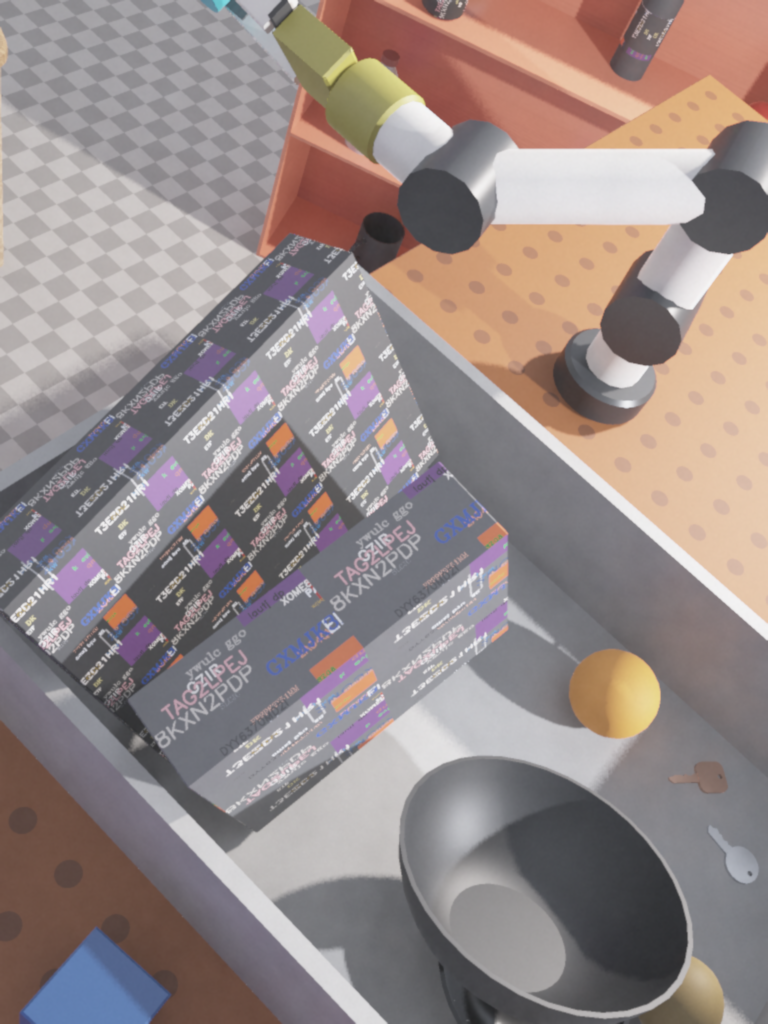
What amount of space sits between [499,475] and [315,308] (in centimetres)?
27.4

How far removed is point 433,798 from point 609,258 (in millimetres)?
660

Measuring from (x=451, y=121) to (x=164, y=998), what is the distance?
1795mm

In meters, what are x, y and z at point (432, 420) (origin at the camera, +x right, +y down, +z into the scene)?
(0.039, -0.074, 0.864)

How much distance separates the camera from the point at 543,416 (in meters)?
0.974

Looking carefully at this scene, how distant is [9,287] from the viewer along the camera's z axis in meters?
1.972

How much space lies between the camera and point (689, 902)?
0.762 metres

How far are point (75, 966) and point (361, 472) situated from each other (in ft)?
1.117

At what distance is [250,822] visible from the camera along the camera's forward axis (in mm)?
667

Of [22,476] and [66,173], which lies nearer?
[22,476]

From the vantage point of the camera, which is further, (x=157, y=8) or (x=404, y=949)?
(x=157, y=8)

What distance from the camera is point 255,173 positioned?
2.316 m

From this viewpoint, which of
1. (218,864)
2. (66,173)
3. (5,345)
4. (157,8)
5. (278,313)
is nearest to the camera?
(218,864)

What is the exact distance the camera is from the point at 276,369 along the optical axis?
0.620m

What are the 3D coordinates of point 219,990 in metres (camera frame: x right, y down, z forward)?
(-0.100, 0.291, 0.650)

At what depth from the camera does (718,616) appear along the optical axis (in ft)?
2.542

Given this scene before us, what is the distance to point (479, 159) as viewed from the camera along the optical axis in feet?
2.554
